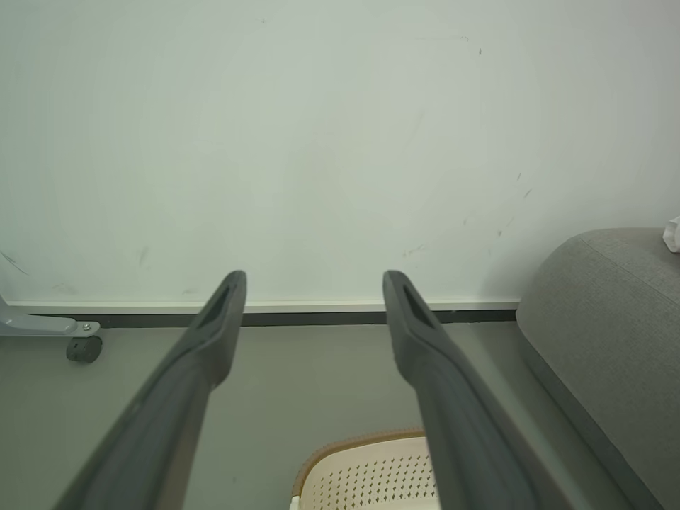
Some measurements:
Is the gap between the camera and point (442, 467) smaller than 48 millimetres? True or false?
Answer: false
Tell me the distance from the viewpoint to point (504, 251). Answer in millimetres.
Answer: 806
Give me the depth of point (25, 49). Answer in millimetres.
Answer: 477
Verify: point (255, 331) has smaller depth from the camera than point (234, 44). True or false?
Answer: false
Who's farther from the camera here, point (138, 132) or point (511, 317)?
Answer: point (511, 317)
